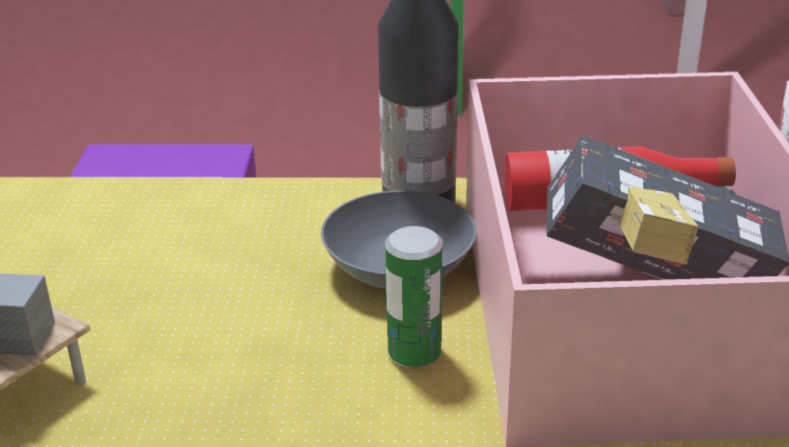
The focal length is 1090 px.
1. How far back from the lens is the can seen at (414, 296)?
(a) 100.9 cm
(b) 65.4 cm
(a) 100.9 cm
2. In three-dimensional space, how far apart are the can seen at (414, 296) and the bowl seen at (388, 213)?
(a) 6.3 cm
(b) 25.3 cm
(c) 3.2 cm
(d) 12.7 cm
(b) 25.3 cm
3. Range to the bowl seen at (388, 213)?
(a) 72.7 cm
(b) 124.9 cm
(b) 124.9 cm
4. Tell me the distance from the viewpoint to the box seen at (717, 212).
(a) 63.4 cm
(b) 101.4 cm
(c) 39.6 cm
(d) 162.2 cm
(b) 101.4 cm
5. Is the spot at (732, 178) nearer to the point the photo was taken from than the spot at (505, 359)?
(a) Yes
(b) No
(b) No
6. In this picture, how far from the camera is the spot at (636, 226)?
(a) 43.6 cm
(b) 91.1 cm
(b) 91.1 cm
7. Can you tell if the spot at (272, 264) is more than 80 cm away from the camera?
(a) No
(b) Yes
(b) Yes
